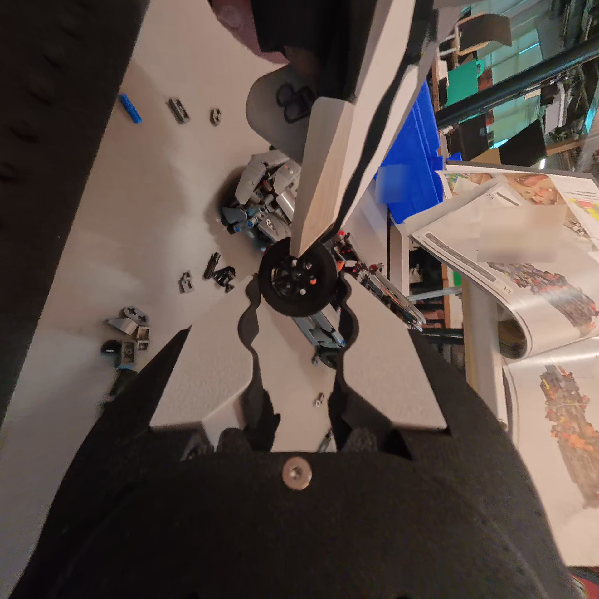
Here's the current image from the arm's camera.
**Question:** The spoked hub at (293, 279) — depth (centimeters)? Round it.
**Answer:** Roughly 13 centimeters.

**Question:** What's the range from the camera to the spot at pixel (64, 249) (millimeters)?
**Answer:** Roughly 135 millimeters.

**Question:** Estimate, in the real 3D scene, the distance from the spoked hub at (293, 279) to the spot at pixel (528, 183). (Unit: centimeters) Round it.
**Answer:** Roughly 46 centimeters.

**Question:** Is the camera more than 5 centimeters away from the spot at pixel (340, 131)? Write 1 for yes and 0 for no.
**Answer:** 1

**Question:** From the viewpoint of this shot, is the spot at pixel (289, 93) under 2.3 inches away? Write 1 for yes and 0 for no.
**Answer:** 0

